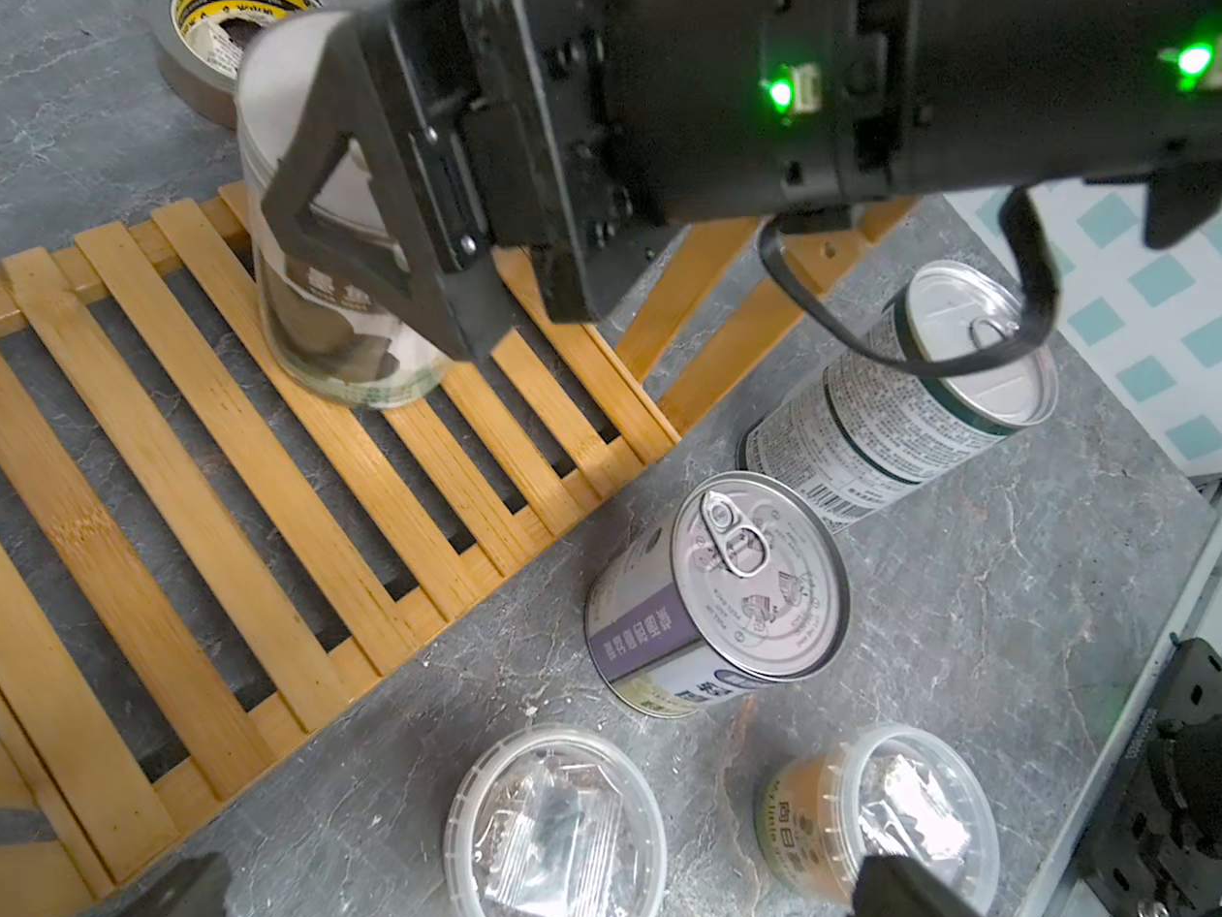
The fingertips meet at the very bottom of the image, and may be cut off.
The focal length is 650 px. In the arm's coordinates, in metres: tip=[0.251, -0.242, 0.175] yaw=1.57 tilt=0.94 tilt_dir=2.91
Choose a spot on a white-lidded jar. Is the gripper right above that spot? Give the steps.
White-lidded jar: at (553, 818)
Going straight down, the gripper lands at: (400, 875)
Offset right in the picture ≈ 0.039 m
Offset up in the picture ≈ 0.016 m
Picture right, in the arm's axes = (cos(yaw), sin(yaw)) = (cos(1.57), sin(1.57)) = (0.001, 1.000)
Picture up, in the arm's axes = (-sin(yaw), cos(yaw)) = (-1.000, 0.001)
Move = offset right × picture right + offset up × picture up = 0.039 × (0.001, 1.000) + 0.016 × (-1.000, 0.001) = (-0.016, 0.039) m
Target = tip + move = (0.251, -0.242) + (-0.016, 0.039) = (0.235, -0.203) m
Distance to move = √((-0.016)² + 0.039²) = 0.042 m
Lined up (within 0.02 m)? 0.042 ≥ 0.02, so no
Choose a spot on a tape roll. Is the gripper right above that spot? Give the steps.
Tape roll: at (210, 10)
Going straight down, the gripper lands at: (400, 875)
Offset right in the picture ≈ -0.133 m
Offset up in the picture ≈ 0.387 m
Picture right, in the arm's axes = (cos(yaw), sin(yaw)) = (cos(1.57), sin(1.57)) = (0.001, 1.000)
Picture up, in the arm's axes = (-sin(yaw), cos(yaw)) = (-1.000, 0.001)
Move = offset right × picture right + offset up × picture up = -0.133 × (0.001, 1.000) + 0.387 × (-1.000, 0.001) = (-0.387, -0.133) m
Target = tip + move = (0.251, -0.242) + (-0.387, -0.133) = (-0.136, -0.375) m
Distance to move = √((-0.387)² + (-0.133)²) = 0.409 m
Lined up (within 0.02 m)? 0.409 ≥ 0.02, so no
